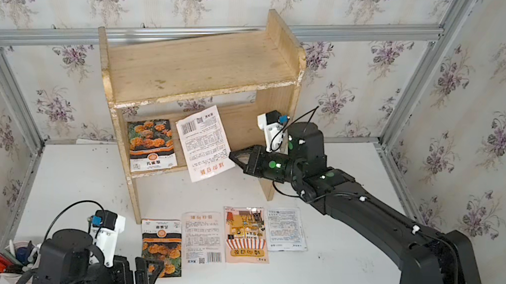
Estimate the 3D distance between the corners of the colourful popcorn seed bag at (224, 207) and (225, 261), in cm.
16.0
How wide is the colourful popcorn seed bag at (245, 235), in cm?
12.0
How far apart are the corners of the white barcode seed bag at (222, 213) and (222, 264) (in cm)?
15.2
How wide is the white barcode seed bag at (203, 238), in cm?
10.9
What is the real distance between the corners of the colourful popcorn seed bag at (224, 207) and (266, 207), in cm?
12.2
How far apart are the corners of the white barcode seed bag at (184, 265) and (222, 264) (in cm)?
9.9
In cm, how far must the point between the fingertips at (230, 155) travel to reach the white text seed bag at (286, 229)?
30.3
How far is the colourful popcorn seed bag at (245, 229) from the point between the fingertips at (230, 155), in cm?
25.8
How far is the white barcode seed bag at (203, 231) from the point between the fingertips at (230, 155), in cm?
26.3
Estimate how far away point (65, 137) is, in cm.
125.1
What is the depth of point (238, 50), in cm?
82.1
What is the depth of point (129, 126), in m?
0.96
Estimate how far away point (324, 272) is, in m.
0.95
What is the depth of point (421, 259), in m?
0.47
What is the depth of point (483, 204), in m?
0.89
